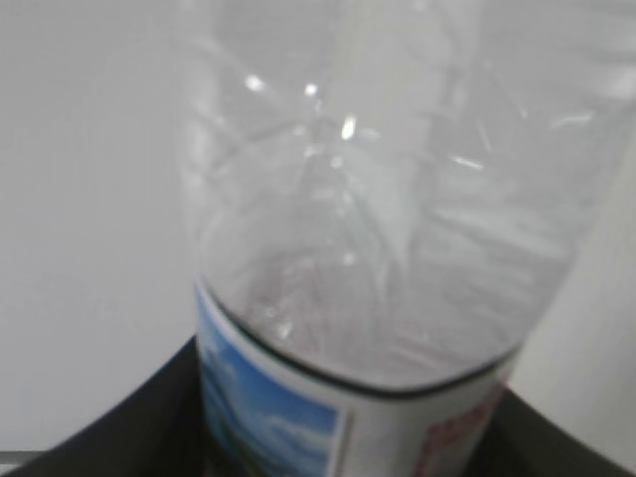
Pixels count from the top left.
What depth would a depth sensor at the camera report for point 6,285?
[a] 603 millimetres
[b] 308 millimetres
[b]
Going by depth from the camera, is point 538,416 the nearer one relative to point 7,385?
[a] No
[b] Yes
[b]
Along the viewing direction, how far away is point 83,413?
[a] 615 millimetres
[b] 333 millimetres
[b]
Distance of point 614,268 from camera < 200 millimetres?
[a] Yes
[b] No
[b]
